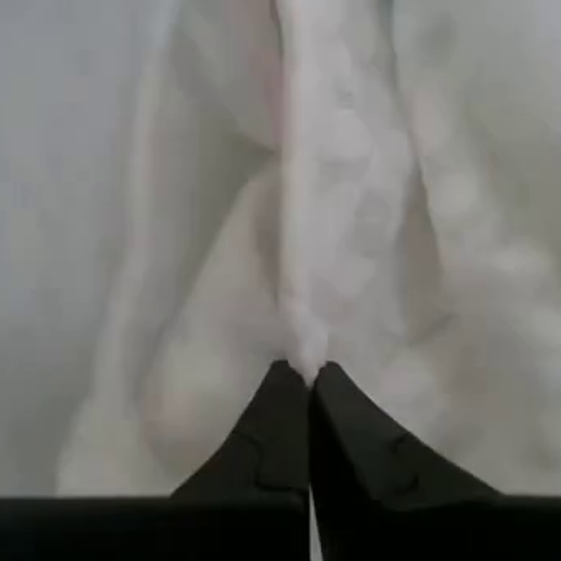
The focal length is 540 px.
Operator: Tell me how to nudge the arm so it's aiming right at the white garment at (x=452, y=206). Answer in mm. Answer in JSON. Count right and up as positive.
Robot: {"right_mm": 49, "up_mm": 25}
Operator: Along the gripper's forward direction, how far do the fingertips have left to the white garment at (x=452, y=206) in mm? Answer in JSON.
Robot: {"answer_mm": 61}
